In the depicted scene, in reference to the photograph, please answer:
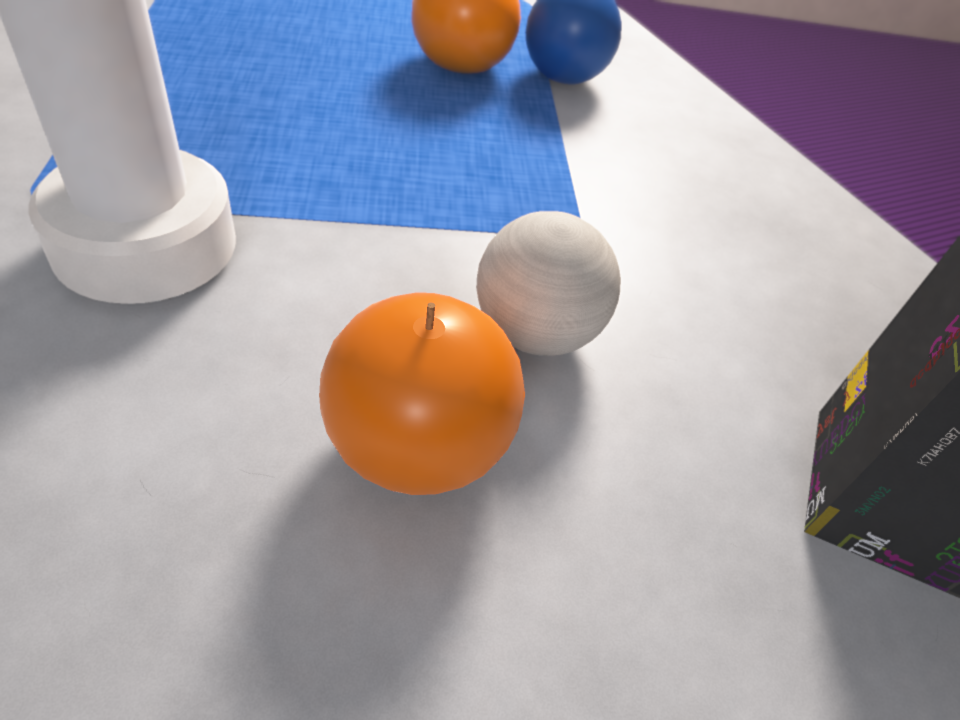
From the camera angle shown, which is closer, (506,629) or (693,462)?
(506,629)

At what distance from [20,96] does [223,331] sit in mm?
237

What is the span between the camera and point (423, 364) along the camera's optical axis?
220mm

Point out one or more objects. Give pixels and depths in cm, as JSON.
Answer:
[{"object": "ball", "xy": [573, 38], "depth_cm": 45.4}]

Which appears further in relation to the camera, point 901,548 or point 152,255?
point 152,255

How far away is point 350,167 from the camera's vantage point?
0.401 metres

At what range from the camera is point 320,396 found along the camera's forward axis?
240 millimetres

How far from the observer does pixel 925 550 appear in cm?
25.2

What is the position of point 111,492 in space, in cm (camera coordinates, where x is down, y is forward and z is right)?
(4.8, 24.9, -13.3)

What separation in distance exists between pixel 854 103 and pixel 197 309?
2.468 metres

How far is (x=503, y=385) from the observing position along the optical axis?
23.1 cm

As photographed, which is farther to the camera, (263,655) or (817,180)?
(817,180)

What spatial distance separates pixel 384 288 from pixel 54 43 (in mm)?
159

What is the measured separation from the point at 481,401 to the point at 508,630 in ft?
0.259

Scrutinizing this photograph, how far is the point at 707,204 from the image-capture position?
16.58 inches

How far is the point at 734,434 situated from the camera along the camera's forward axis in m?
0.303

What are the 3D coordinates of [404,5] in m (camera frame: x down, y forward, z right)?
(-0.287, 0.560, -0.061)

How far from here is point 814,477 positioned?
11.28 inches
